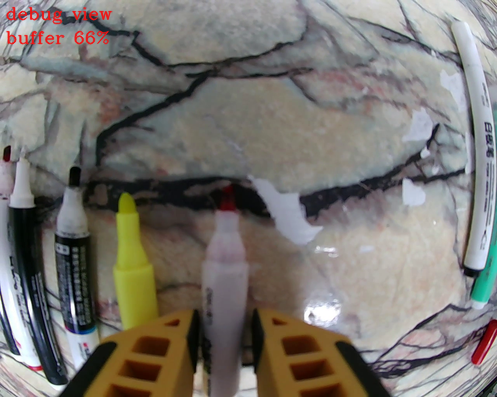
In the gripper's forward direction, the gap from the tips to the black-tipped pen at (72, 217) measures 10 mm.
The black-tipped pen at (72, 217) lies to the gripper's left.
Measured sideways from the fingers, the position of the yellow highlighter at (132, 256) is 26 mm to the left.
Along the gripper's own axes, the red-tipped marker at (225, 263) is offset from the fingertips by 5 mm to the right, 27 mm up and 2 mm back.
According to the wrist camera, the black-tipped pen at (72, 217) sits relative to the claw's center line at 36 mm up.
